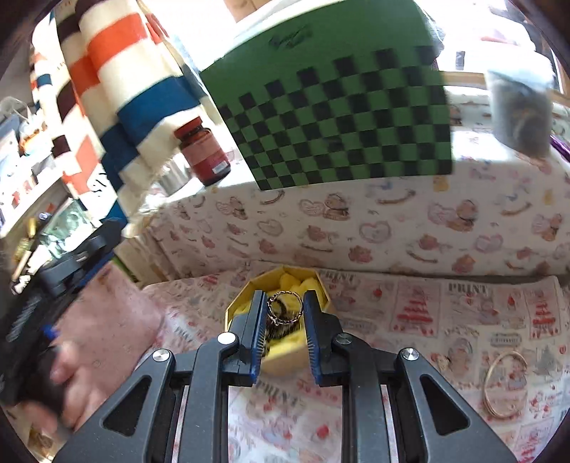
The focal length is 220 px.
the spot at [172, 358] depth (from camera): 65 mm
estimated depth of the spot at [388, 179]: 171 mm
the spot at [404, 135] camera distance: 119 mm
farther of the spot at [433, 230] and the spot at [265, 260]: The spot at [265, 260]
